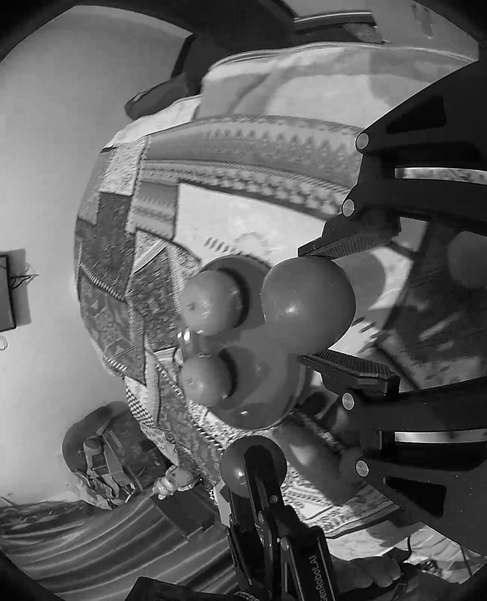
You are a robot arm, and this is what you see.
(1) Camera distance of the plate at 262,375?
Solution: From the lens, the plate at 262,375 is about 9.4 inches away.
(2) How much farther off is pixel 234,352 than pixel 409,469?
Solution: The depth gap between pixel 409,469 and the farther pixel 234,352 is 8.8 inches.
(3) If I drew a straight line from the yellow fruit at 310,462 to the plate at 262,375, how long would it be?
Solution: A straight line from the yellow fruit at 310,462 to the plate at 262,375 would be 4.1 inches long.
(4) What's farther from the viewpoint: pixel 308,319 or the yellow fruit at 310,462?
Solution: Between the yellow fruit at 310,462 and pixel 308,319, the one that lies farther from the camera is the yellow fruit at 310,462.
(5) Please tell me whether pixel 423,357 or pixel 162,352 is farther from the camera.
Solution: From the camera's viewpoint, the farther of pixel 423,357 and pixel 162,352 is pixel 162,352.
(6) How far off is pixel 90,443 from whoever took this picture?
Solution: The distance between the lens and pixel 90,443 is 42.6 inches.
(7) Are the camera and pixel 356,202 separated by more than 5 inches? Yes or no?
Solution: no
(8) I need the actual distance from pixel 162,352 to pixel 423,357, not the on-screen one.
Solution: The actual distance between pixel 162,352 and pixel 423,357 is close to 15.3 inches.
